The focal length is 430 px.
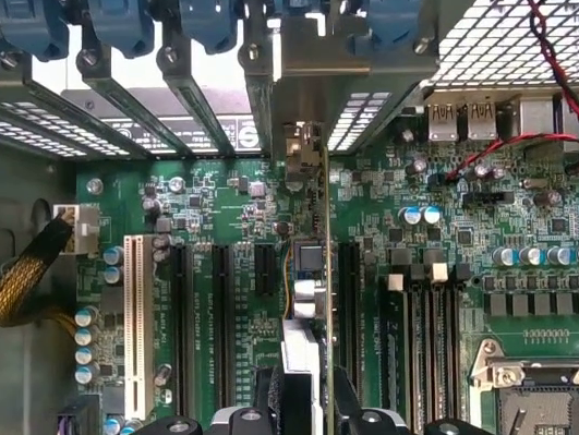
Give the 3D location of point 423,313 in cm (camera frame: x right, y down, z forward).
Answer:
(6.5, 4.7, 21.1)

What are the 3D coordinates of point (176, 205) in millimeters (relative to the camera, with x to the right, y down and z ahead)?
(-57, -6, 213)

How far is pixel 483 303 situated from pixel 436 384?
4.6cm

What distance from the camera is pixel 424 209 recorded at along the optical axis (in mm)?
209

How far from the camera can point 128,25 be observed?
92mm

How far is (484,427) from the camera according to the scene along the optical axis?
0.211m

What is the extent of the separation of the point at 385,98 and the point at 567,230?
148 mm

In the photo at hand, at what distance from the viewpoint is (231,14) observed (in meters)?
0.094

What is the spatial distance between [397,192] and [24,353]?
0.186 meters

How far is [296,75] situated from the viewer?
0.347 ft

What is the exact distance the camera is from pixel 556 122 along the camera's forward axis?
0.627 ft

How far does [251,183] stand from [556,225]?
151 millimetres

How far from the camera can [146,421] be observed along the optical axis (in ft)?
0.681

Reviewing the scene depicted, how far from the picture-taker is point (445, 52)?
14.6 cm

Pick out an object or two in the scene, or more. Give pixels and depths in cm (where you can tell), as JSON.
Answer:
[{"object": "gpu", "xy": [309, 280]}, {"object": "motherboard", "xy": [192, 203], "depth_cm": 21.3}]

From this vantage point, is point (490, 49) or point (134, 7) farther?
point (490, 49)

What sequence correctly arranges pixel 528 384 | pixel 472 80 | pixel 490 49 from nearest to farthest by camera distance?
1. pixel 490 49
2. pixel 472 80
3. pixel 528 384

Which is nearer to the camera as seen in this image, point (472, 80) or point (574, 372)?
point (472, 80)
